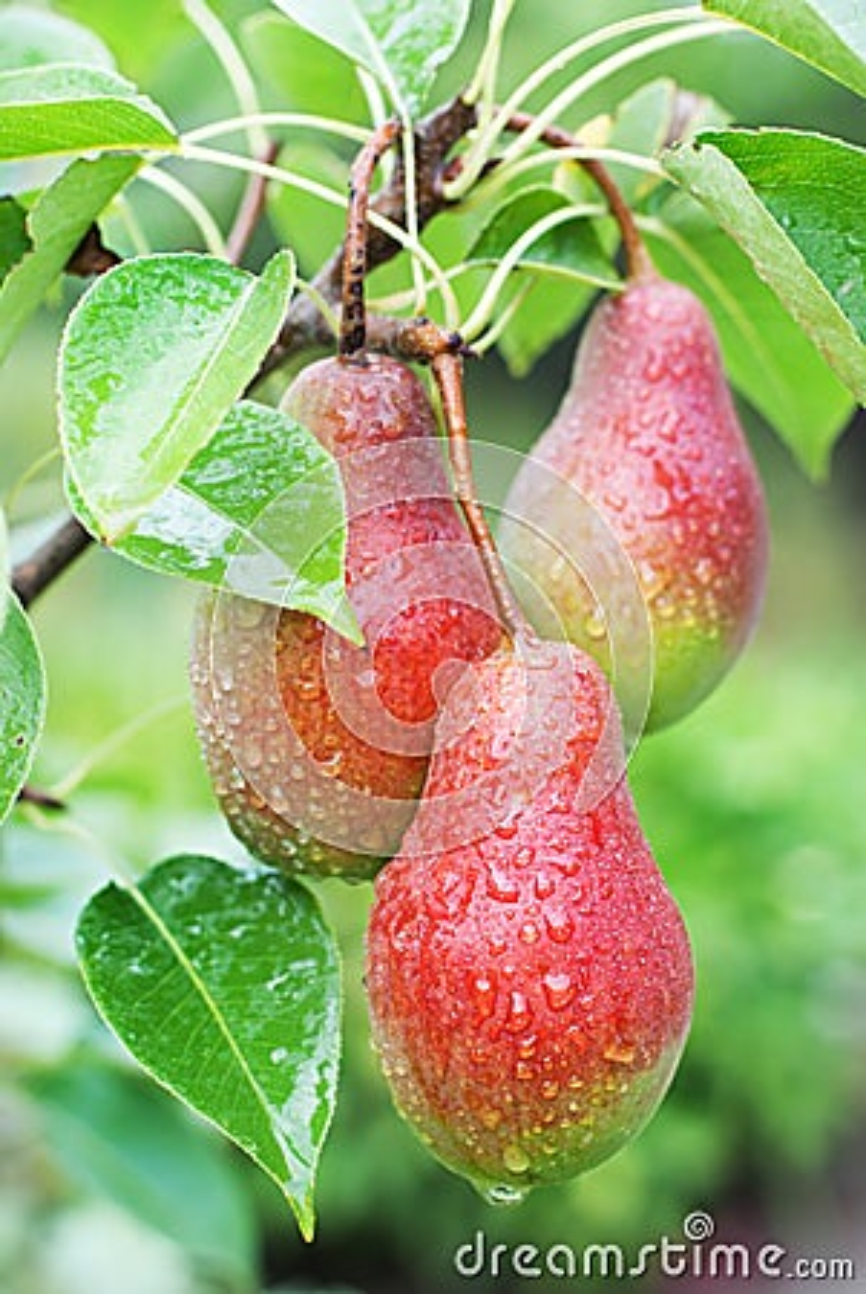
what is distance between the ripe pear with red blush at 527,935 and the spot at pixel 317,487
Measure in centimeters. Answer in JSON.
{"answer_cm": 8.1}
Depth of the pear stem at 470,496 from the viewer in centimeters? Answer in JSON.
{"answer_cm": 46.8}
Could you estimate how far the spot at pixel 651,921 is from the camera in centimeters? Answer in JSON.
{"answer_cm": 46.9}
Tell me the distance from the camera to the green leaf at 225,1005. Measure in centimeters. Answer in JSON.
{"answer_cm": 50.6}
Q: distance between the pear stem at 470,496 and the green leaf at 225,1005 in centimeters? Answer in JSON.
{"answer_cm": 10.7}
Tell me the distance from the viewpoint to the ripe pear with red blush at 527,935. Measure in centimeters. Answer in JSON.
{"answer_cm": 45.6}
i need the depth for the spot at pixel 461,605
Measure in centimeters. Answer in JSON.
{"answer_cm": 48.5}
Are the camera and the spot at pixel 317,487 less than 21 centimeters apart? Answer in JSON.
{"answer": false}
